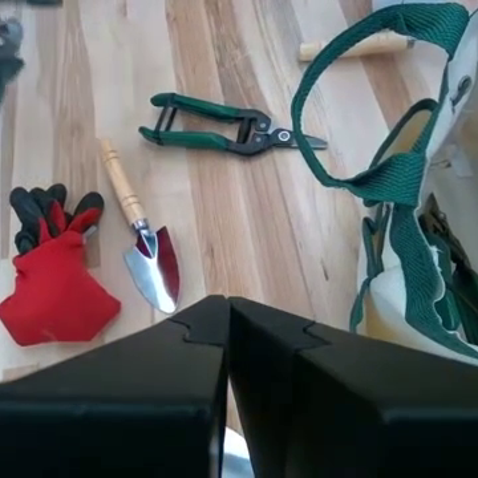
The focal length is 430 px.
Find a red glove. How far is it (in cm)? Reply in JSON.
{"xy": [60, 307], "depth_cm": 31.6}
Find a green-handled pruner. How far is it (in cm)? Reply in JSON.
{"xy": [255, 138], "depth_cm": 38.1}
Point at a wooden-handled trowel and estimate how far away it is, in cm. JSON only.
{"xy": [152, 259], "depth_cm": 35.8}
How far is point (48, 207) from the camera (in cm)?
34.0
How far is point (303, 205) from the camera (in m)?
0.356
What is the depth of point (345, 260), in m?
0.331
